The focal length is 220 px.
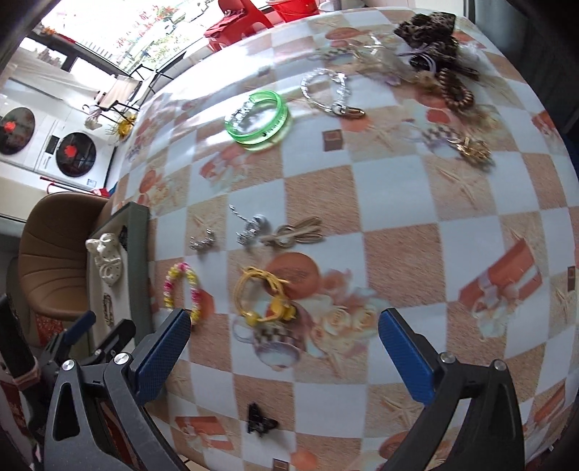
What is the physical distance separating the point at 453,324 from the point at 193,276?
255 mm

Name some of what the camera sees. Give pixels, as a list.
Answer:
- yellow bracelet (263, 296)

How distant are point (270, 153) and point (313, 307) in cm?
15.9

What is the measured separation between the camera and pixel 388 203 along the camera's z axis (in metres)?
0.168

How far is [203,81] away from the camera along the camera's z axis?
301 millimetres

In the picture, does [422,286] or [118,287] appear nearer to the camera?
[422,286]

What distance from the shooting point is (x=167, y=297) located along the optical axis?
0.245 meters

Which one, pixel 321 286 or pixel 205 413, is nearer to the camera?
pixel 321 286

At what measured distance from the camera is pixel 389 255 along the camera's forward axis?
162 millimetres

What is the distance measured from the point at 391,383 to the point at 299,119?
0.888ft

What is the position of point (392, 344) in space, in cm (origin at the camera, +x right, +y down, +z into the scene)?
(5.1, 4.5, 8.8)

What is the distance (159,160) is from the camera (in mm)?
311

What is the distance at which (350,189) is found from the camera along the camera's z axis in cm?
18.3

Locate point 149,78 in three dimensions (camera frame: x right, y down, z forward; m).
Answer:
(-1.193, -1.501, 1.276)

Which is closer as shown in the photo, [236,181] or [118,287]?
[236,181]

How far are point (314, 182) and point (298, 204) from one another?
2.5cm

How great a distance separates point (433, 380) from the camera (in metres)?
0.055

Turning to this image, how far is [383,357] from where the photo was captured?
15.1 centimetres
